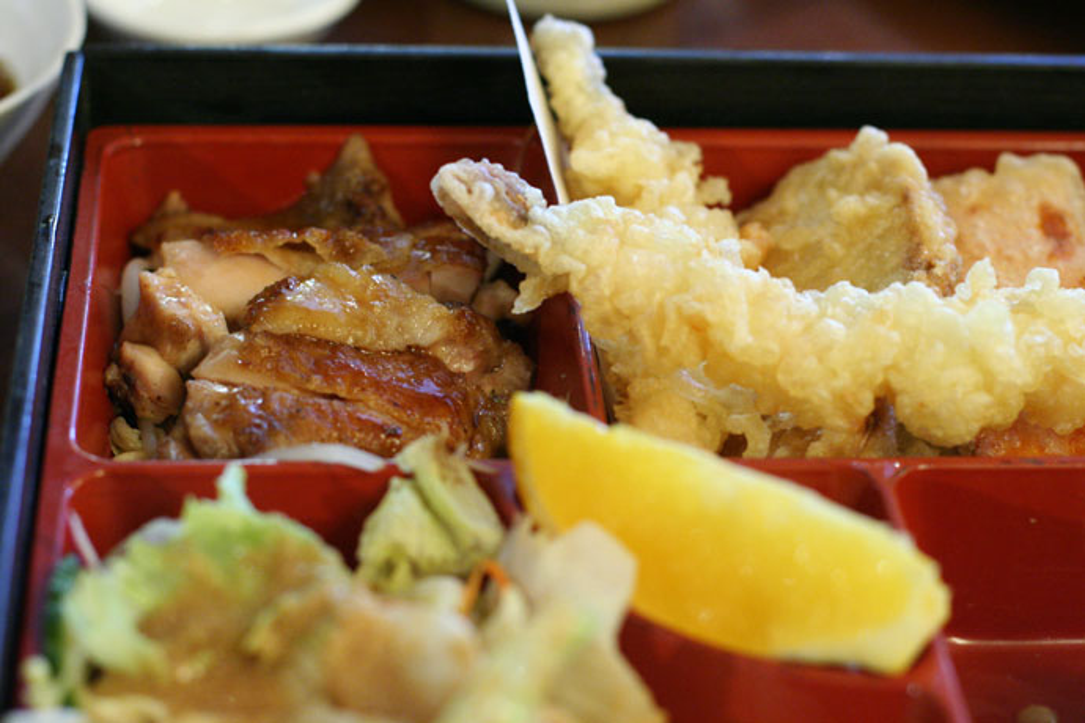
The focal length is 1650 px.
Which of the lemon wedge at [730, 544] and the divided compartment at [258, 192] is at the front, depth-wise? lemon wedge
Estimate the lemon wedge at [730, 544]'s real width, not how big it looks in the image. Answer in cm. 2.6
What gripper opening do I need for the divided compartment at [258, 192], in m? 0.102
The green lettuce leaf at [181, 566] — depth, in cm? 24.0
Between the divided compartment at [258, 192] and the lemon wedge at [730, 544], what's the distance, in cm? 16.8
